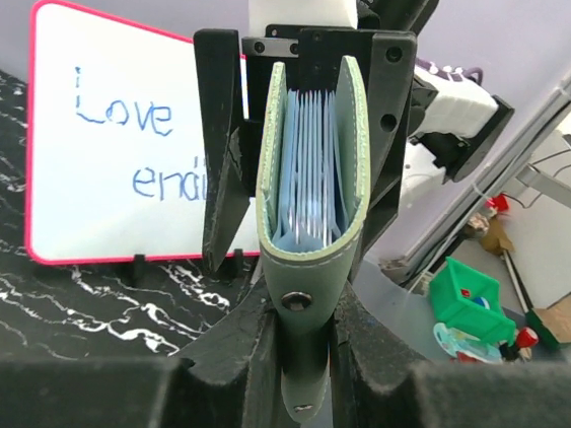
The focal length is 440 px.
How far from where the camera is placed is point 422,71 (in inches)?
16.49

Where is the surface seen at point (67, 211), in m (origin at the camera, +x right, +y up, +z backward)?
(-0.253, 0.003, -0.524)

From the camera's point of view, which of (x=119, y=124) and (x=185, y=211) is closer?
(x=119, y=124)

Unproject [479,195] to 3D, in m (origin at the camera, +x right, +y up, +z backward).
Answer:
(0.355, 0.034, -0.780)

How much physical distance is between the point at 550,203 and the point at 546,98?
3.012 m

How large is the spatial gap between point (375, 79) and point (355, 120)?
125 mm

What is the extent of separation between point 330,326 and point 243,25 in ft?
2.334

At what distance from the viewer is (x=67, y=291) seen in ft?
1.725

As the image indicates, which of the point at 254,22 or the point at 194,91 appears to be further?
the point at 194,91

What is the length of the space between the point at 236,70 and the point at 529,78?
643 millimetres

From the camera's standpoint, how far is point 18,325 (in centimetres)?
47.0

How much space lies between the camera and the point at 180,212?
0.613 m

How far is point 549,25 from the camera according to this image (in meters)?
0.651

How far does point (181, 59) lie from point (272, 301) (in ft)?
1.842

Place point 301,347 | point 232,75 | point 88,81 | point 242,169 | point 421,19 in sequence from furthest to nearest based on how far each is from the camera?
point 88,81, point 421,19, point 242,169, point 232,75, point 301,347

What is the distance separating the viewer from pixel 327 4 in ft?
0.765

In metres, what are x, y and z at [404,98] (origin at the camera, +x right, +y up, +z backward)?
(0.060, 0.058, -0.217)

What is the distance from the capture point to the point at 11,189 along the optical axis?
0.602 meters

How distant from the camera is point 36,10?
0.495m

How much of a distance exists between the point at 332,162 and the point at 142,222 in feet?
1.688

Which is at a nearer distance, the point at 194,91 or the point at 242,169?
the point at 242,169

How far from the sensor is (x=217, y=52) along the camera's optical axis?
229 millimetres

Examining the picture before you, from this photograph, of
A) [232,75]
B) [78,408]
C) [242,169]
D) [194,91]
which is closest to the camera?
[78,408]
